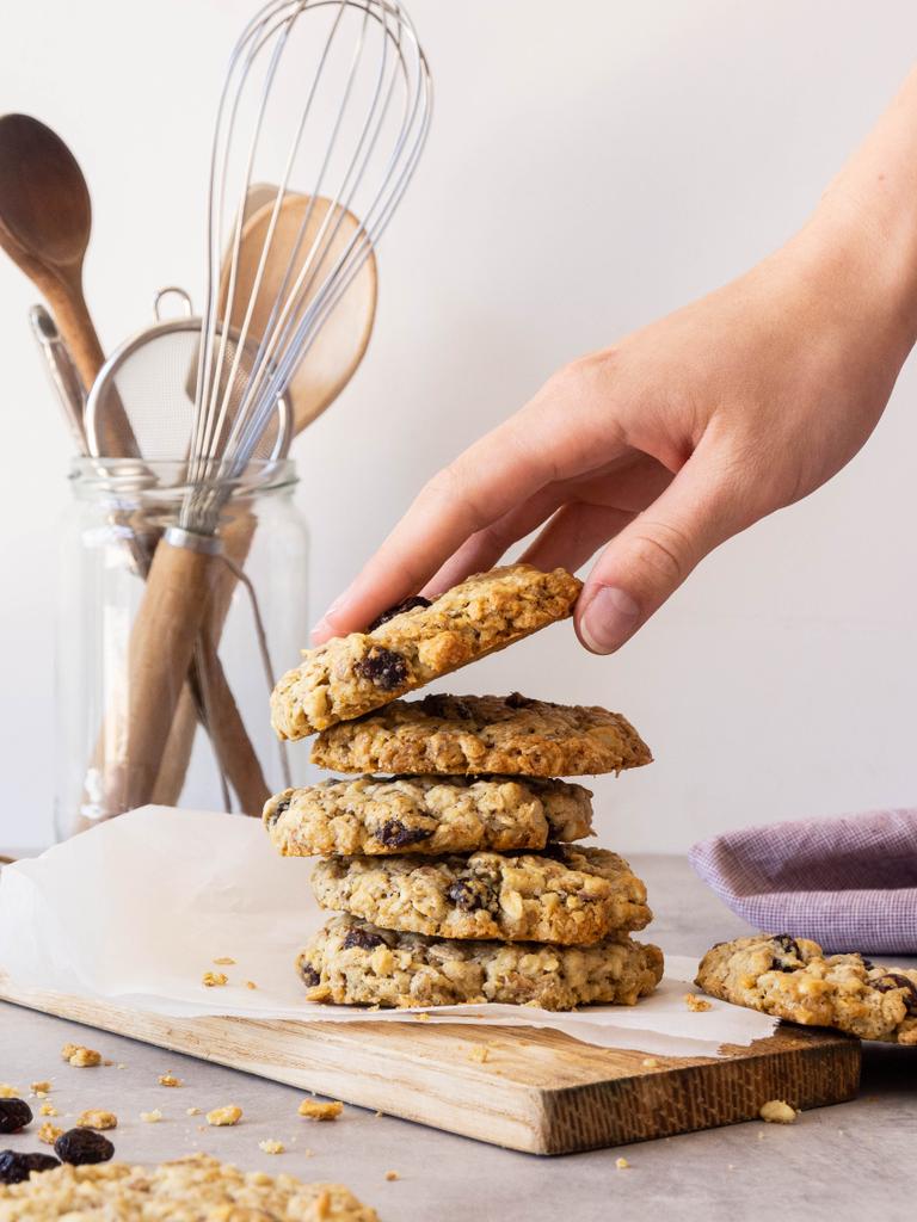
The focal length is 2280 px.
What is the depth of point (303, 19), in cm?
95.2
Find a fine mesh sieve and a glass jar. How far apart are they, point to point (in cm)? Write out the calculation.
Fine mesh sieve: pixel (171, 390), depth: about 86.4 cm
Glass jar: pixel (220, 667), depth: about 85.2 cm
Offset in the image plane: about 10.7 cm
Depth offset = 86.4 - 85.2 = 1.2 cm
Distance = sqrt(offset in the image plane^2 + depth offset^2) = sqrt(10.7^2 + 1.2^2) = 10.8 cm
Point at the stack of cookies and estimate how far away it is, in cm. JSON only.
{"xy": [459, 818], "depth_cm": 64.6}
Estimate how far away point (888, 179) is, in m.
0.708
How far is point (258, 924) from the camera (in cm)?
72.5
